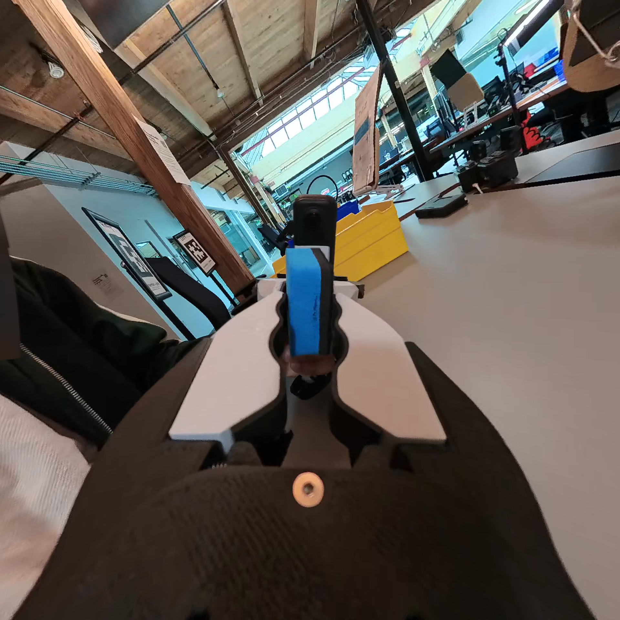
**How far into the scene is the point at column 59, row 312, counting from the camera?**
0.344 m

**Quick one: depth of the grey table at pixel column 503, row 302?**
0.250 m

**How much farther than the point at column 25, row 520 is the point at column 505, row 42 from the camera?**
1.309 m

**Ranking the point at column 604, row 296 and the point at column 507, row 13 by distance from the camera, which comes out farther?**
the point at column 507, row 13

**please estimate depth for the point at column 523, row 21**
1.436 m

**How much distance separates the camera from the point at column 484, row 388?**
0.186 m

